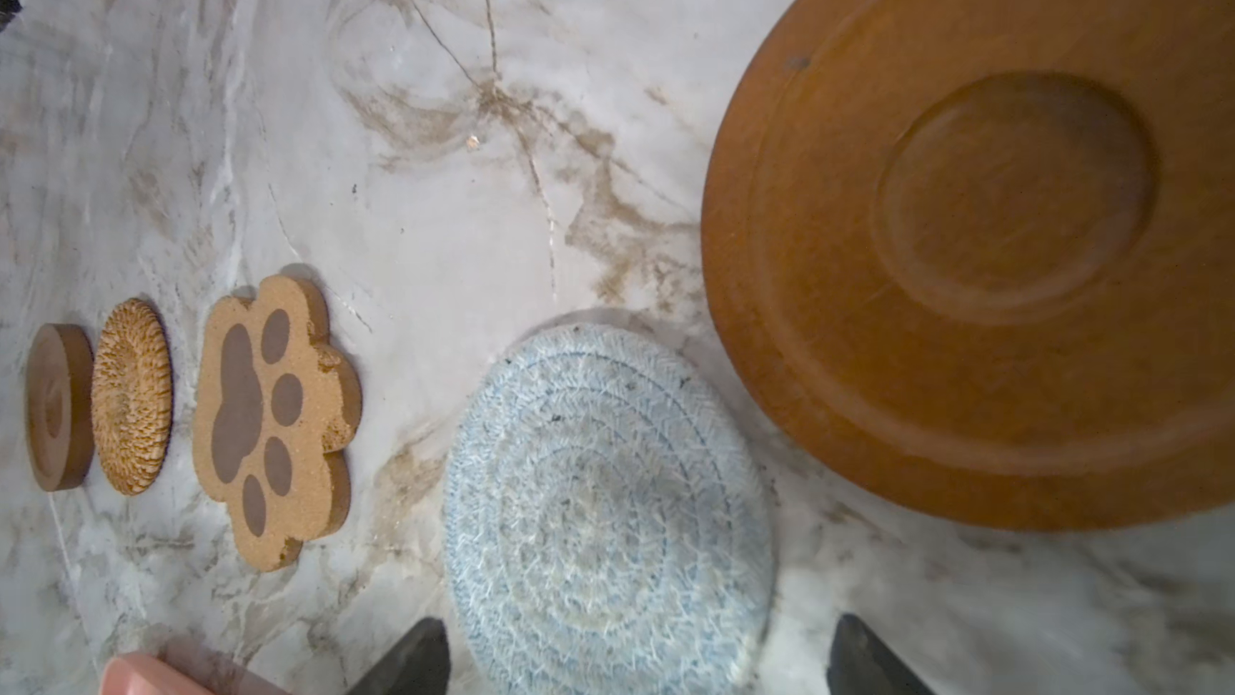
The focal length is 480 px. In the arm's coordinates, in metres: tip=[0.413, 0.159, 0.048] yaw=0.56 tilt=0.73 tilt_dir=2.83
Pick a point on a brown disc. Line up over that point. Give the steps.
Brown disc: pixel (1018, 236)
Where the gripper would land: (681, 601)
Error right in the picture ≈ 0.066 m
Error up in the picture ≈ 0.072 m
Picture right, in the arm's axes = (cos(yaw), sin(yaw)) = (cos(0.56), sin(0.56)) = (0.847, 0.531)
Picture up, in the arm's axes = (-sin(yaw), cos(yaw)) = (-0.531, 0.847)
Move = error right * picture right + error up * picture up = 0.066 * (0.847, 0.531) + 0.072 * (-0.531, 0.847) = (0.018, 0.096) m
Goal = tip + move = (0.413, 0.159) + (0.018, 0.096) = (0.431, 0.255) m
Distance to move = sqrt(0.018^2 + 0.096^2) = 0.098 m
Already lined up (within 0.02 m)? 0.098 >= 0.02, so no
